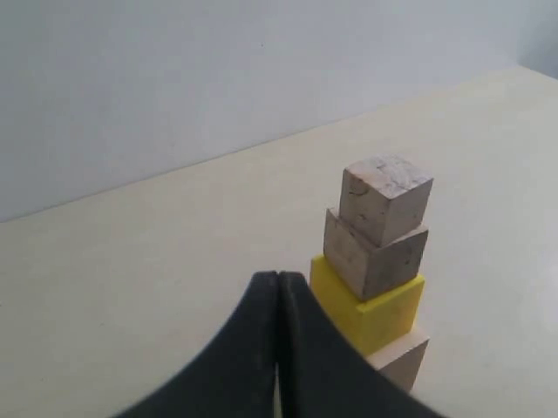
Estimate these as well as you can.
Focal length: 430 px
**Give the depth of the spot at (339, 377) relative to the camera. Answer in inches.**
2.7

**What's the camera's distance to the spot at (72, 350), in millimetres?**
436

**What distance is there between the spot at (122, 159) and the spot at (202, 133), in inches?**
5.0

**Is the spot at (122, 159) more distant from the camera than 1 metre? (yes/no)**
No

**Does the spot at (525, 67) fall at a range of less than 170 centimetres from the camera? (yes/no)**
Yes

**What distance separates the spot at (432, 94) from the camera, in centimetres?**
88.6

